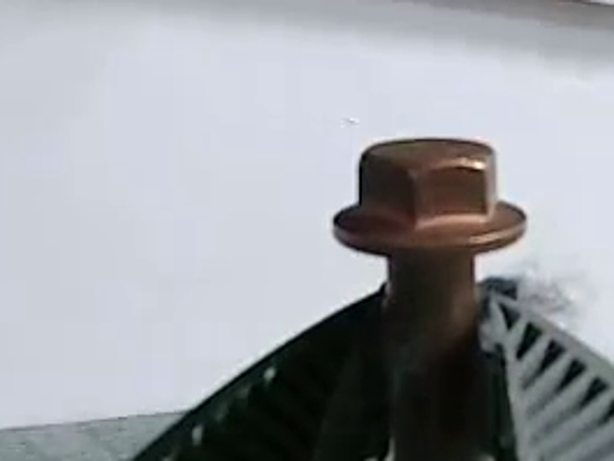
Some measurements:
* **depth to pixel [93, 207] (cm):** 51.1
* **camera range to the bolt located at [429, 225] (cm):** 11.7
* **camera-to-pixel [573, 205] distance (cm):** 66.5
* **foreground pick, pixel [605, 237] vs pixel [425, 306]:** pixel [425, 306]
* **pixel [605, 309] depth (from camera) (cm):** 70.3
